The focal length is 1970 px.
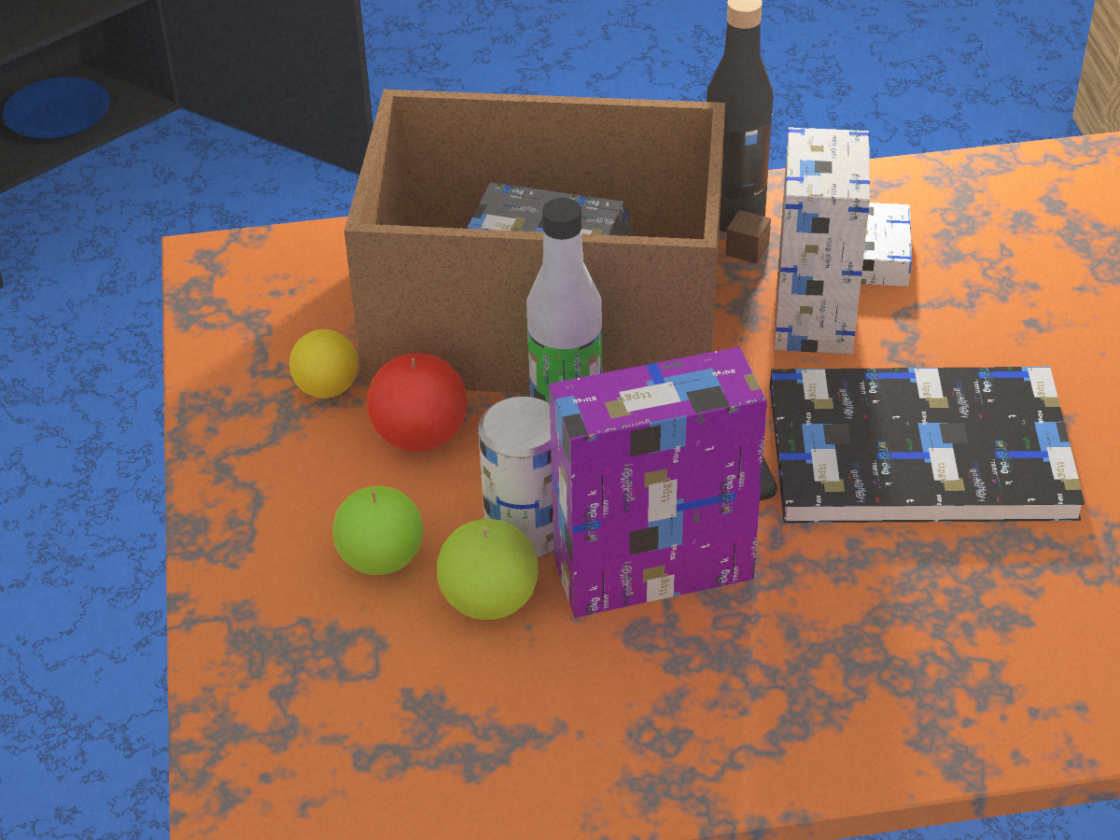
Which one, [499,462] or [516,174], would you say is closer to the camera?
[499,462]

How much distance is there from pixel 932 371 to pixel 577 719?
1.525 feet

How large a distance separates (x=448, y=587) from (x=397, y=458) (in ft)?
0.64

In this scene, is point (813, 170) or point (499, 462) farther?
point (813, 170)

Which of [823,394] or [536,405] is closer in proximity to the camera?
[536,405]

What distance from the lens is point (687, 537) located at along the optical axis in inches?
58.44

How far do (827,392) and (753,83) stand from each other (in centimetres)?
29.3

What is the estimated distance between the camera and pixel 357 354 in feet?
5.54

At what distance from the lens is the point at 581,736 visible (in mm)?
1434

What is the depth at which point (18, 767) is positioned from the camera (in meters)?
2.19

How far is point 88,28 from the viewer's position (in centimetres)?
314.7

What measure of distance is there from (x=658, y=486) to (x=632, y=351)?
9.43 inches

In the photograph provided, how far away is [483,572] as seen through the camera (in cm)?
146.7

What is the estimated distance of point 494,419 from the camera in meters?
1.50

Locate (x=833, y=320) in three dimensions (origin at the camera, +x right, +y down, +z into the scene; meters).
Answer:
(0.236, -0.086, 1.700)

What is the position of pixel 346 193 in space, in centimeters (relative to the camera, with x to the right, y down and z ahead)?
(-31.7, -33.6, 292.9)

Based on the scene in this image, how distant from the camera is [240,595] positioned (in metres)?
1.54
